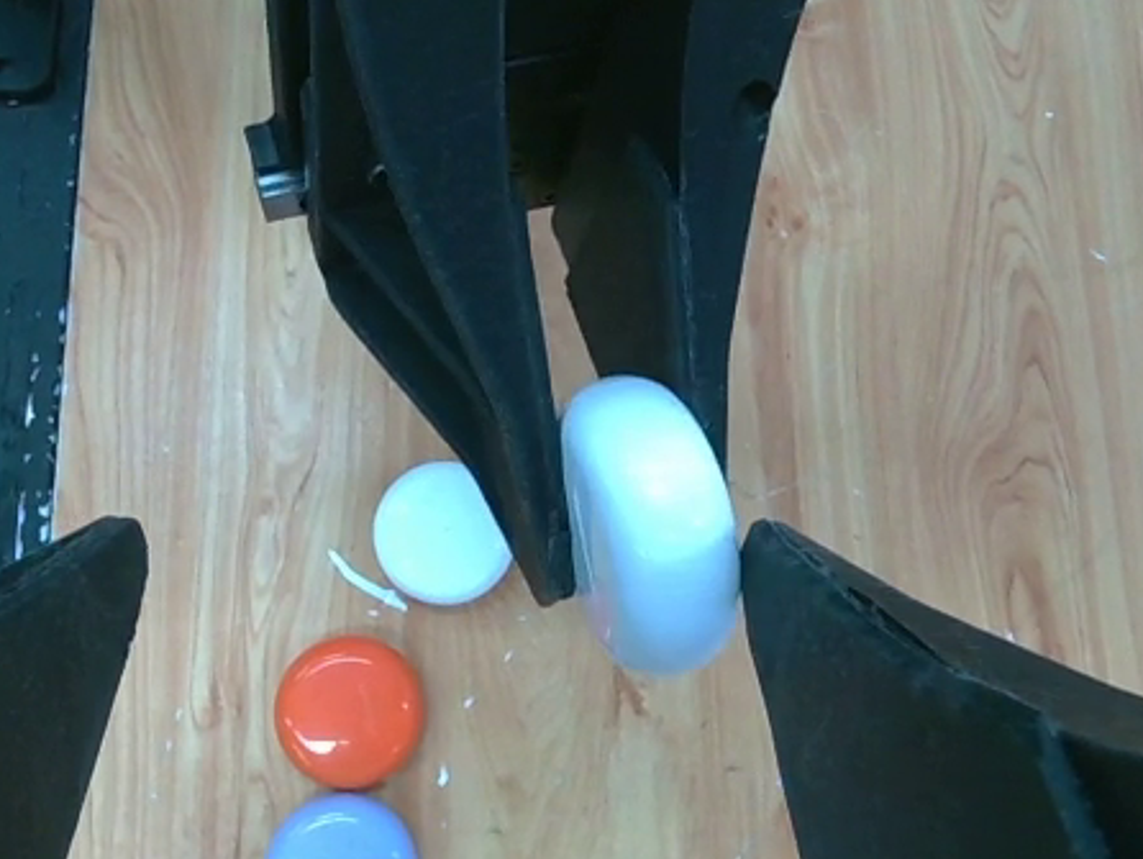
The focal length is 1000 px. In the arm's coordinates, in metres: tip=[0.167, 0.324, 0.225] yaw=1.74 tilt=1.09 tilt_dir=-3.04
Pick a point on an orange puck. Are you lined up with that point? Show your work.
Orange puck: pixel (349, 711)
Spot straight below the gripper: (391, 601)
Offset right in the image: about -0.013 m
Offset up in the image: about -0.036 m
Image right, in the arm's axes = (cos(yaw), sin(yaw)) = (cos(1.74), sin(1.74)) = (-0.168, 0.986)
Image up, in the arm's axes = (-sin(yaw), cos(yaw)) = (-0.986, -0.168)
Move = offset right * image right + offset up * image up = -0.013 * (-0.168, 0.986) + (-0.036) * (-0.986, -0.168) = (0.038, -0.007) m
New position = tip + move = (0.167, 0.324) + (0.038, -0.007) = (0.205, 0.317) m
Distance to move = sqrt(0.038^2 + (-0.007)^2) = 0.039 m
Lined up (within 0.02 m)? 0.039 >= 0.02, so no
